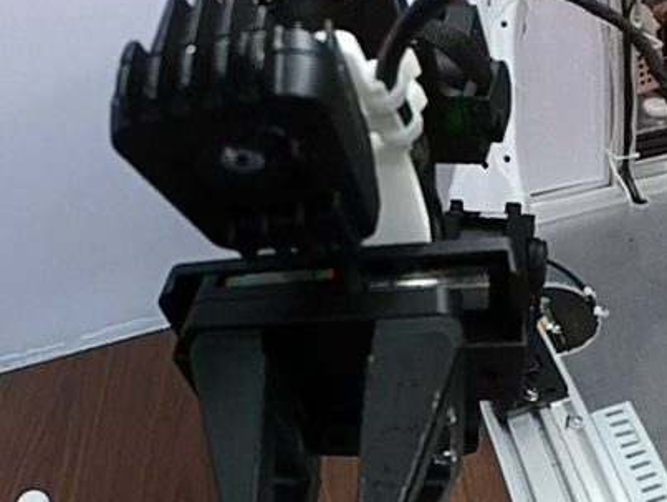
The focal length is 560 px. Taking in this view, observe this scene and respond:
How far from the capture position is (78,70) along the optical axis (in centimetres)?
54.4

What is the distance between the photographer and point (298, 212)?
0.321 feet

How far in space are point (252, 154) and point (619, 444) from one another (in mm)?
434

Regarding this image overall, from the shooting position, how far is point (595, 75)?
613 mm

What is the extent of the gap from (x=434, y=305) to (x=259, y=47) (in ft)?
0.250

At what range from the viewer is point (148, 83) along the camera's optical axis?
0.235 feet

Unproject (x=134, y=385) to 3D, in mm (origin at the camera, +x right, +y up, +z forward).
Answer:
(-227, -152, 597)

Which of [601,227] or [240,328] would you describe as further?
[601,227]

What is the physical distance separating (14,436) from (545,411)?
0.593 metres

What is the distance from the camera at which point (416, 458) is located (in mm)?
109

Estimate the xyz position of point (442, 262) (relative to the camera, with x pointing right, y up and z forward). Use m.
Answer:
(0.028, -0.003, 0.141)

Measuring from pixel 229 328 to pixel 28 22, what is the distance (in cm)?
54.8

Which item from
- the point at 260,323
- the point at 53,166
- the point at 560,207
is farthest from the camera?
the point at 560,207

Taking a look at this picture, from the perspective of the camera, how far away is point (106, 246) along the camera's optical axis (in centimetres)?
66.5

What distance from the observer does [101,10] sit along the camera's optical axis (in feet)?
1.690

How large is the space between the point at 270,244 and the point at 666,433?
1.422ft

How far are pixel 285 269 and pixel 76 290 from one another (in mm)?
645

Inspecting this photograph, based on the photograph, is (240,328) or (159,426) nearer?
(240,328)

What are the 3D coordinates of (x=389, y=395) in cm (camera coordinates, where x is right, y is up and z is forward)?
(1.2, -3.1, 11.7)

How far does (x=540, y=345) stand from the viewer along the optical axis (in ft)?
1.631

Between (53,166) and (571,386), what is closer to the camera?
(571,386)

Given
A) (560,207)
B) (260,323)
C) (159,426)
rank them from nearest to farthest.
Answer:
(260,323), (159,426), (560,207)

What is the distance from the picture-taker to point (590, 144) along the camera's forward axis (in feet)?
2.184
